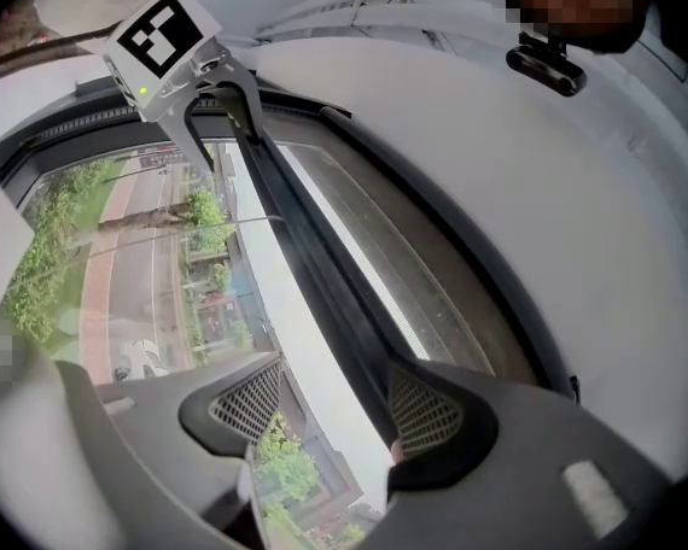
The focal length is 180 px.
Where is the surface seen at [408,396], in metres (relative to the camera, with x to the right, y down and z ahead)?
(0.036, 0.067, 0.089)

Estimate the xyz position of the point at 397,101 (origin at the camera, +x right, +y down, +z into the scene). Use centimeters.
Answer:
(13.8, -41.9, 33.1)

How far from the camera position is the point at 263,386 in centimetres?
8.7

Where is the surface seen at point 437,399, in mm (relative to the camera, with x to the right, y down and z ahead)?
(41, 55, 68)

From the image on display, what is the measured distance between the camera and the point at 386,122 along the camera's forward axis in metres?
0.38

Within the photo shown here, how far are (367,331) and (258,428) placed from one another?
0.294 ft

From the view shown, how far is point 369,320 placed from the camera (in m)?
0.12

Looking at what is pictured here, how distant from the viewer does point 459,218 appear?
0.992ft

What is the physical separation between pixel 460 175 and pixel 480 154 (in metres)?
0.06

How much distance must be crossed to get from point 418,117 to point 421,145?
6.8 centimetres

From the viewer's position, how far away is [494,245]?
0.28 m

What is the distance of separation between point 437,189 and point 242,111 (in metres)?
0.35

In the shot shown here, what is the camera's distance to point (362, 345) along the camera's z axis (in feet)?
0.38

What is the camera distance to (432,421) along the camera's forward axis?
69 millimetres

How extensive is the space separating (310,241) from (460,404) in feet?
0.42

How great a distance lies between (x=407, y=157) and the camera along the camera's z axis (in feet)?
1.19

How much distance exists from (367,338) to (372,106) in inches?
22.53

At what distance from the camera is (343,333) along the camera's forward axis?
0.12m
